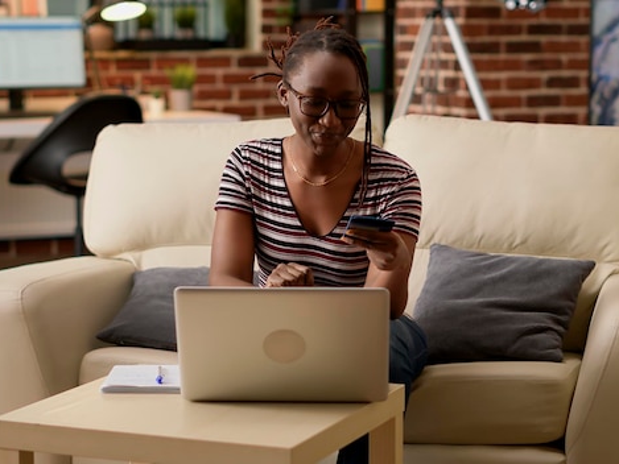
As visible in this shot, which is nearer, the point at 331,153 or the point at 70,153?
the point at 331,153

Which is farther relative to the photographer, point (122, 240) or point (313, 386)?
point (122, 240)

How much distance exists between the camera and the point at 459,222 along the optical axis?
128 inches

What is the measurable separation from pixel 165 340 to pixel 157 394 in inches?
33.8

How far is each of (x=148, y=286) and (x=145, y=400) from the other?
1.05 metres

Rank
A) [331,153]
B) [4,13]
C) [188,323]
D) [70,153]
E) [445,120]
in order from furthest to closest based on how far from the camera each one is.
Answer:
[4,13], [70,153], [445,120], [331,153], [188,323]

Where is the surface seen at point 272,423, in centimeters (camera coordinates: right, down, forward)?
(-5, 28, 203)

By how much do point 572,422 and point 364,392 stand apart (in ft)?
2.62

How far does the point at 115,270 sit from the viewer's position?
330cm

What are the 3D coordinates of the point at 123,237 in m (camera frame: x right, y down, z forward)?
(-0.45, 0.01, 3.43)

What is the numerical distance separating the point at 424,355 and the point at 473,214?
0.54 meters

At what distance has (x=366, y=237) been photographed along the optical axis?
227 cm

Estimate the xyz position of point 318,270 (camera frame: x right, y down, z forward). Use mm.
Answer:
(17, 73, 2634)

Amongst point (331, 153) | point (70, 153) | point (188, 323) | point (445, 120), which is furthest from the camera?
point (70, 153)

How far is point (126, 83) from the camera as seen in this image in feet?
21.9

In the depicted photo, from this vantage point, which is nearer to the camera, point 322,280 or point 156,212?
point 322,280

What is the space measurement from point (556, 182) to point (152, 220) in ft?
3.17

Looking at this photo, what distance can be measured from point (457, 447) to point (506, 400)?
13 cm

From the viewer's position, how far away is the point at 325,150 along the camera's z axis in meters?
2.50

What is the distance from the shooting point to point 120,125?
357 cm

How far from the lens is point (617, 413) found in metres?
2.72

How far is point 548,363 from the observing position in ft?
9.54

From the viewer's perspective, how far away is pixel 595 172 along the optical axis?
319cm
